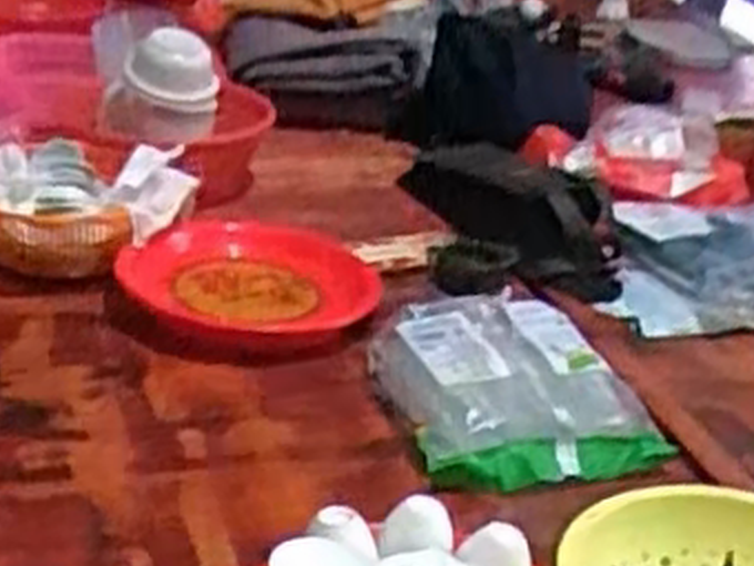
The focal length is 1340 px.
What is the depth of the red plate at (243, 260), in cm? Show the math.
Opposite edges: (113, 275), (382, 282)
Actual size ~ 27.2 cm
Size in pixels = sqrt((382 - 113)**2 + (282 - 275)**2) = 269 px
Depth = focal length * actual size / size in pixels = 1340 * 27.2 / 269 = 135.5 cm
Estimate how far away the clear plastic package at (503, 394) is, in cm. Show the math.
Opposite edges: (369, 343), (675, 453)
Actual size ~ 28.5 cm
Size in pixels = sqrt((675 - 369)**2 + (453 - 343)**2) = 325 px
Depth = focal length * actual size / size in pixels = 1340 * 28.5 / 325 = 117.5 cm
